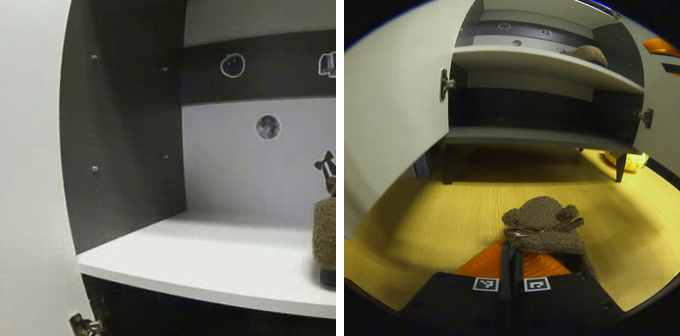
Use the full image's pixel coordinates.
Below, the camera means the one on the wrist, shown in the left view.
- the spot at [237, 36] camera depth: 56.1 cm
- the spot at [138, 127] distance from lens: 54.1 cm
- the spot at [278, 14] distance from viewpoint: 51.6 cm
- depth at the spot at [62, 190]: 41.8 cm
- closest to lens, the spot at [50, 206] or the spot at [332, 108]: the spot at [50, 206]
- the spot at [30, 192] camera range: 38.3 cm
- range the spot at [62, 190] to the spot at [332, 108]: 38.2 cm
